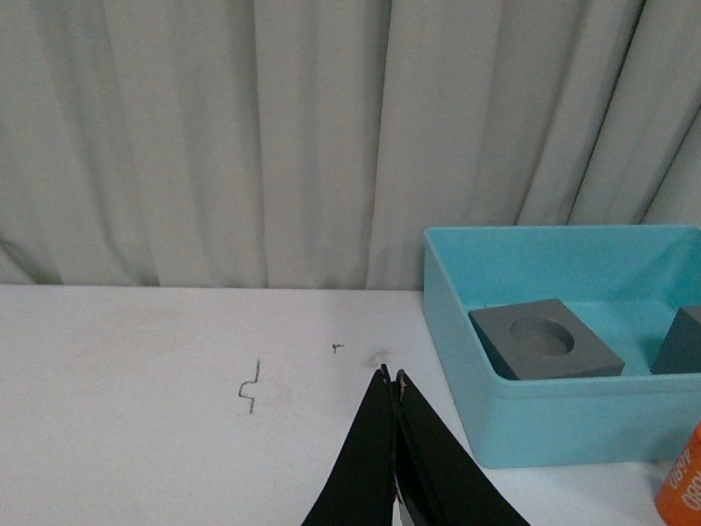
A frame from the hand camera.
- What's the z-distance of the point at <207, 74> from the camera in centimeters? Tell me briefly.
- The camera is 45.3 centimetres from the point at <207, 74>.
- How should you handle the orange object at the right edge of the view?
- Grip it gently around its sides and keep it steady so that it doesn't tip or roll.
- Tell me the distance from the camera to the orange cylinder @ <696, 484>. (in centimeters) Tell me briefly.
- About 32.9 centimetres from the camera.
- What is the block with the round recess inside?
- A light blue bin
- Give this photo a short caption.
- Bin of gray blocks on a white table
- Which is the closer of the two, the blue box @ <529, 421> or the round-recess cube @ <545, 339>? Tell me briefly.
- The blue box.
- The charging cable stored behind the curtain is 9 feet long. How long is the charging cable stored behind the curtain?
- The charging cable is 9 feet long.
